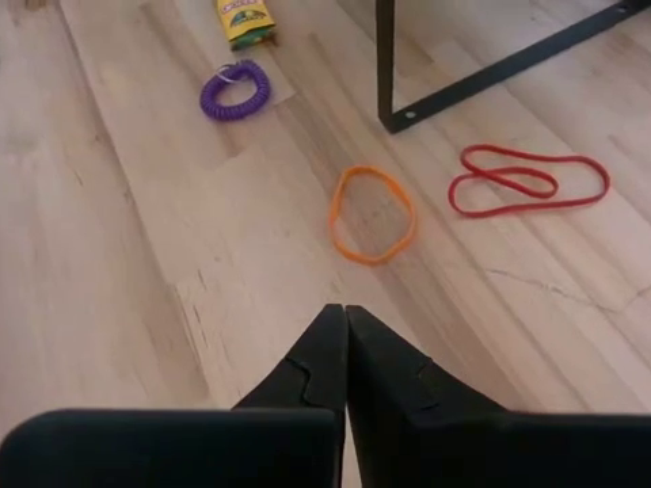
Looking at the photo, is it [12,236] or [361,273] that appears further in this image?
[12,236]

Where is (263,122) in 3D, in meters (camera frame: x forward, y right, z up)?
(0.308, -0.044, 0.085)

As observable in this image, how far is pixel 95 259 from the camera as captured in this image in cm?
27.5

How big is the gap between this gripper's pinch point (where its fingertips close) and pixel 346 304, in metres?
0.14

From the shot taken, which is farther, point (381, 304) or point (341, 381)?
point (381, 304)

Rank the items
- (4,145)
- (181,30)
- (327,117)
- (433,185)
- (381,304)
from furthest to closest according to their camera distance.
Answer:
1. (181,30)
2. (4,145)
3. (327,117)
4. (433,185)
5. (381,304)

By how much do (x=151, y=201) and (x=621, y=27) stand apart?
343mm

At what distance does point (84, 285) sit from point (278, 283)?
0.12m

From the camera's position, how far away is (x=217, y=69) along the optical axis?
335mm

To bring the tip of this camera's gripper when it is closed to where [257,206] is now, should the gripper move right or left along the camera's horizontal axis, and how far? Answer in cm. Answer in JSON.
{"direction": "left", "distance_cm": 5.0}

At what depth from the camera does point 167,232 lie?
278 mm

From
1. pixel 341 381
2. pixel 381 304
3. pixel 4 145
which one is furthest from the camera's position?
pixel 4 145

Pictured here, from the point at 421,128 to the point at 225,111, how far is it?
13.6 cm

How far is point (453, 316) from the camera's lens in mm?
236

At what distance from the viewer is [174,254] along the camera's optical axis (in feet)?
0.89

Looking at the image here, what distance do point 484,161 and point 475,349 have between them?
0.12 meters

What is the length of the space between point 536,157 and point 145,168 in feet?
0.84

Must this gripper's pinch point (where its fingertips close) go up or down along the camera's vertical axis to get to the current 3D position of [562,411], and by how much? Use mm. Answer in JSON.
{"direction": "down", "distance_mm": 61}

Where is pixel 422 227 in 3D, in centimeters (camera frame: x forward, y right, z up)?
(26.0, 5.7, 1.0)

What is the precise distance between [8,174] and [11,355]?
142 mm

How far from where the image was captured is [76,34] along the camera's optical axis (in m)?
0.38

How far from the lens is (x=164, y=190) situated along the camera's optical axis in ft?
0.96

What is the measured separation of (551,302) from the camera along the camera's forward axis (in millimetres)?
234

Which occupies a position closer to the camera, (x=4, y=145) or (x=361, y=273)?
(x=361, y=273)

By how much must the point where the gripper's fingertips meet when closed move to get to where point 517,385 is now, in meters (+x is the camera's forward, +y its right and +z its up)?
(0.109, 0.088, -0.051)

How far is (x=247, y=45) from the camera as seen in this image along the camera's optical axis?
339mm

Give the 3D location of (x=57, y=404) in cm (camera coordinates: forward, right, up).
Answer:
(23.7, -15.0, -9.0)
